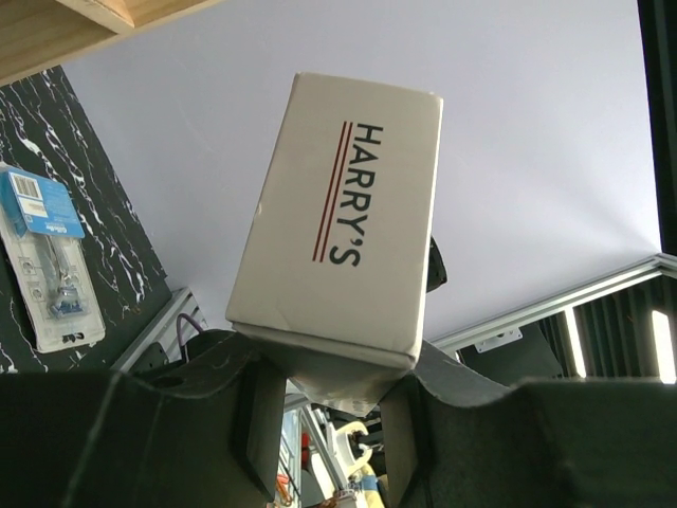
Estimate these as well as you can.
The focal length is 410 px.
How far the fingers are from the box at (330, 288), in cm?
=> 8.2 cm
